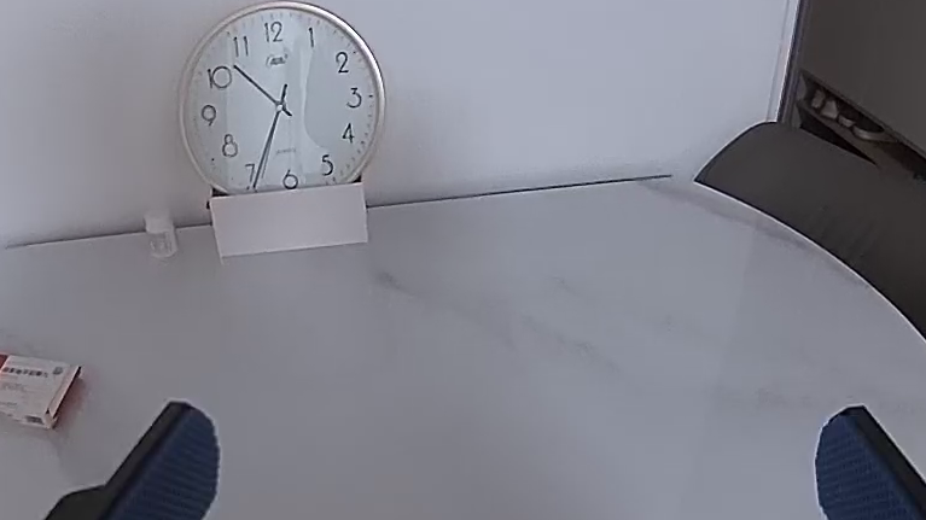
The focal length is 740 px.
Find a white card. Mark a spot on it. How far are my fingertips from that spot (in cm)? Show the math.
Where the fingertips would meet: at (511, 413), depth: about 13.1 cm
White card: at (289, 223), depth: about 87.6 cm
Forward = object depth - fingertip depth = 87.6 - 13.1 = 74.5 cm
Right of the fingertips: about -27.1 cm
Down from the fingertips: about -3.0 cm
Straight-line distance = sqrt(forward^2 + right^2 + down^2) = sqrt(74.5^2 + (-27.1)^2 + (-3.0)^2) = 79.3 cm
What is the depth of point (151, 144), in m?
0.861
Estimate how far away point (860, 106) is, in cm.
252.4
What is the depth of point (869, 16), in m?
2.378
